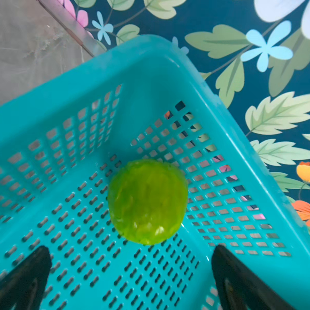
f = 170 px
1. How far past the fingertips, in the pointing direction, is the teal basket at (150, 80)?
80 millimeters
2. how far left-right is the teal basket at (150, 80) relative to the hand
right: 12 millimeters
